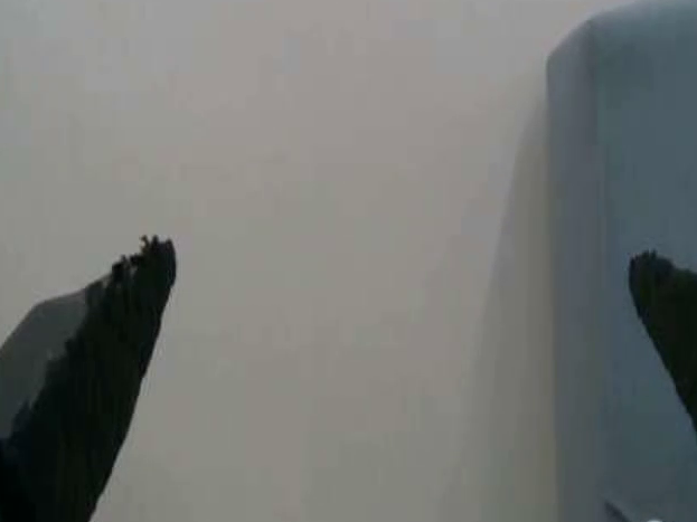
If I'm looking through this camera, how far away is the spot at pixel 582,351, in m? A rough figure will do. Around 0.52 m.
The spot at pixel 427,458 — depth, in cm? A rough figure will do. Around 66 cm.
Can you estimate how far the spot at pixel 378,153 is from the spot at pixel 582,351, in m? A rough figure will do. Around 0.27 m.
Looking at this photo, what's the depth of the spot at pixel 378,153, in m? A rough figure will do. Around 0.63 m.
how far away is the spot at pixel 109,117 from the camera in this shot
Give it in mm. Around 648 mm.
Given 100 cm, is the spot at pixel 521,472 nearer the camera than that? Yes.
